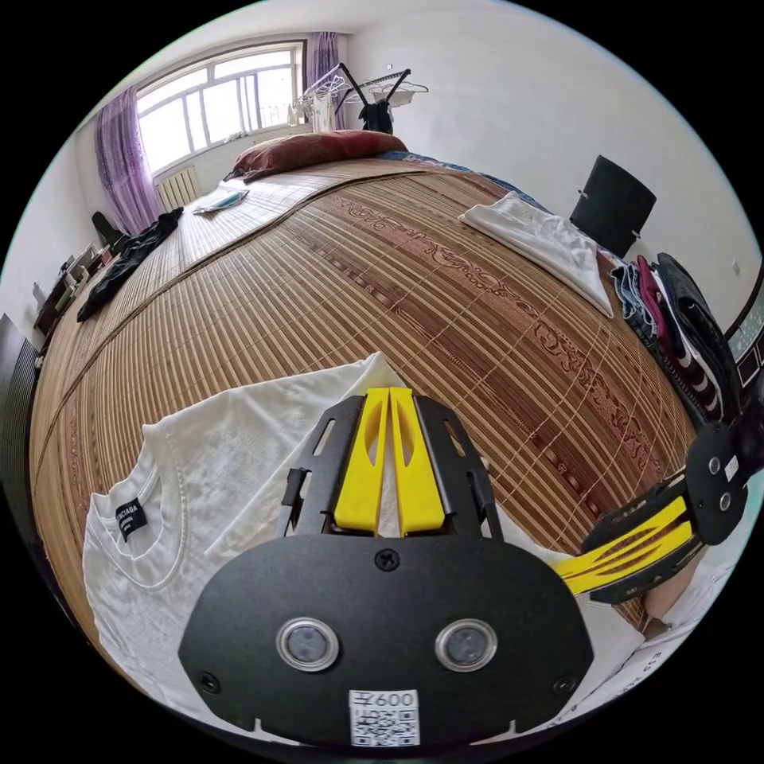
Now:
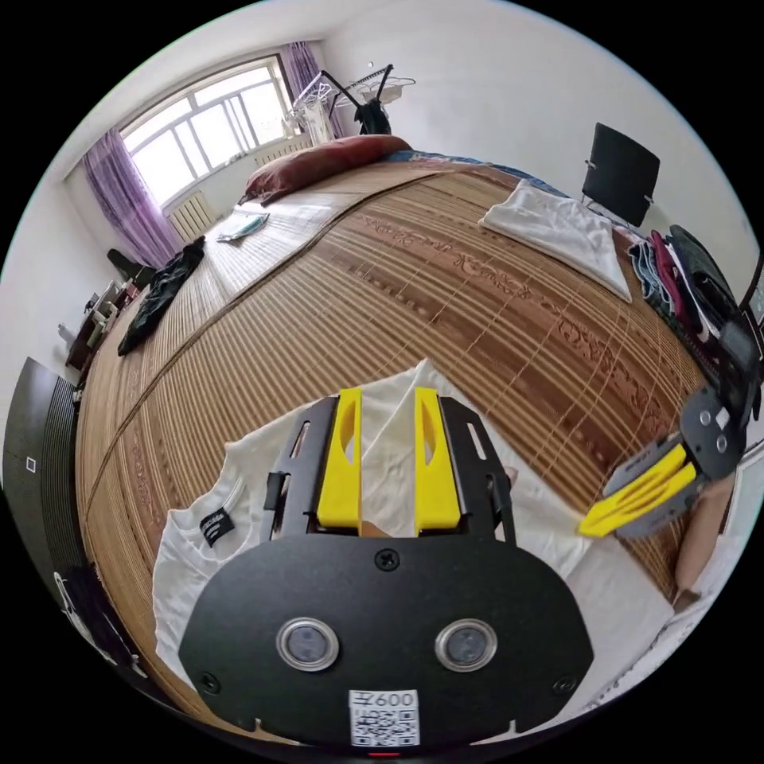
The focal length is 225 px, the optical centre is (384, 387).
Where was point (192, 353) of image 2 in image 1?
[137, 322]
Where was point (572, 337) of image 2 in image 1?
[549, 342]
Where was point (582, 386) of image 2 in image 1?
[558, 398]
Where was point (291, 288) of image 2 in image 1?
[248, 263]
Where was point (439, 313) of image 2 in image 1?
[400, 300]
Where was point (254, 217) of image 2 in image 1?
[233, 193]
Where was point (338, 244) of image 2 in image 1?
[307, 222]
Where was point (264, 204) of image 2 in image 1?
[247, 181]
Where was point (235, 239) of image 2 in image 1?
[210, 211]
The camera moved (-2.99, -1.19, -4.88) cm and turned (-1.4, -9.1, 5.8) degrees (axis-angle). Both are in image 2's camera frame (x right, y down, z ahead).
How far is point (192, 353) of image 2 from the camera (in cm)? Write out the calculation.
Match in image 1: (137, 322)
Lens distortion: too large to triangulate
Estimated depth ≈ 39.4 cm
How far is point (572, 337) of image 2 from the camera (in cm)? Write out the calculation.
Match in image 1: (549, 342)
Lens distortion: too large to triangulate
Estimated depth ≈ 24.9 cm
